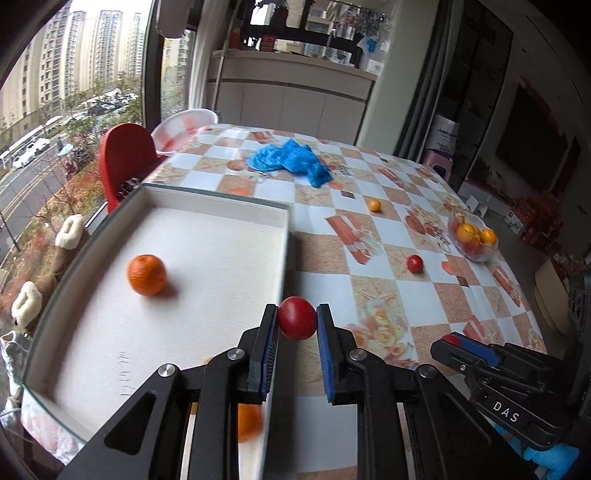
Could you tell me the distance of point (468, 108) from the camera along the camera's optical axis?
4.436 ft

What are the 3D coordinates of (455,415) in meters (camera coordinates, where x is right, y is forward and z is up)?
(0.049, 0.044, -0.050)

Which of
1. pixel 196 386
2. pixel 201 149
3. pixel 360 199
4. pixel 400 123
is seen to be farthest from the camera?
pixel 400 123

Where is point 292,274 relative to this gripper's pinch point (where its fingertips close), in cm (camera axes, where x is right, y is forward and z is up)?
(-0.5, 11.0, 1.1)

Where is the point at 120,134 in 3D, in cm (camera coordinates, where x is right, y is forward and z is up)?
(-68.9, 59.5, 46.1)

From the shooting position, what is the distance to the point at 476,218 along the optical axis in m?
0.367

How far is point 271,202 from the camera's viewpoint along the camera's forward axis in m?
0.267

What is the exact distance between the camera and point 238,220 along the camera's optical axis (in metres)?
0.282

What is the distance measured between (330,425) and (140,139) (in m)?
1.076

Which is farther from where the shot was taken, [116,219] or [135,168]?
[135,168]

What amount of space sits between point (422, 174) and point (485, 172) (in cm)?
236.7

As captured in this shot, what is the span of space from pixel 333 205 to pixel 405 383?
31.3 centimetres

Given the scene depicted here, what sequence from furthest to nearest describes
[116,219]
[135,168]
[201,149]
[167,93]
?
[167,93] → [135,168] → [201,149] → [116,219]

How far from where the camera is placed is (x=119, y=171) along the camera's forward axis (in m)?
0.629

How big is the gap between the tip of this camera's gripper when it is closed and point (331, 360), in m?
0.058

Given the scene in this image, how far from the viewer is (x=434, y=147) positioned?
1.415m

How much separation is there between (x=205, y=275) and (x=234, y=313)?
0.169ft

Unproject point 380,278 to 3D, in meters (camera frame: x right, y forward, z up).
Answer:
(0.099, 0.260, -0.032)

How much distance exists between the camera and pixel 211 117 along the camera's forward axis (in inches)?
39.44

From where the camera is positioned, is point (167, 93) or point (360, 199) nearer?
point (360, 199)

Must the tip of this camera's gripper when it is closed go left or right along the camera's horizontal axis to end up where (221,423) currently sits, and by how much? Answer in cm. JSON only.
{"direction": "left", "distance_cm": 1.9}

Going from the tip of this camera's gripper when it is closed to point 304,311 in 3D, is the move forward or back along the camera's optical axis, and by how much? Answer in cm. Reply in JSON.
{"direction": "back", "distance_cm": 2.2}

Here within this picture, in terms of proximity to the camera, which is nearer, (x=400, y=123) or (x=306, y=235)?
(x=306, y=235)

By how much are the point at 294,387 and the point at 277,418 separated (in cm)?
3.1

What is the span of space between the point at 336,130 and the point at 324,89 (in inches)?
13.14

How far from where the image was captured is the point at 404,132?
1352 millimetres

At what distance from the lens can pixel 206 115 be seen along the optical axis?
1021 millimetres
